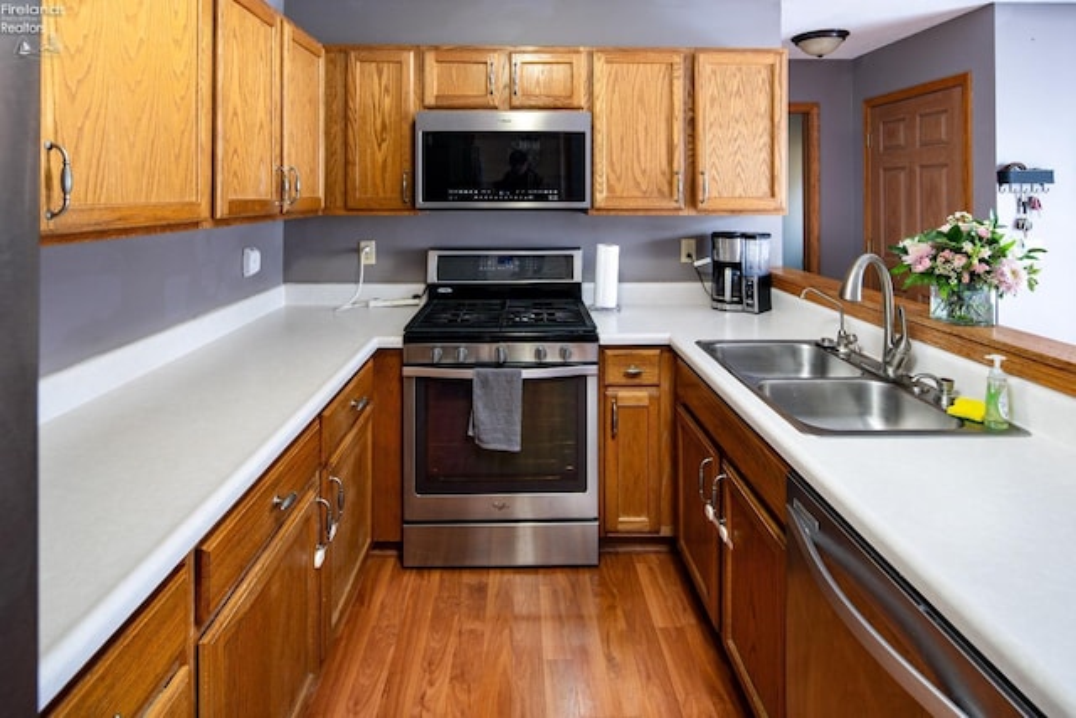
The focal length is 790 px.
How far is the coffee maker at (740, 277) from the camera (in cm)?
324.0
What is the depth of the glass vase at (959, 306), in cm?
191.1
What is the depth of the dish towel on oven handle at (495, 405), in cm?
274.0
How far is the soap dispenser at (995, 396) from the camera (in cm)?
159.7
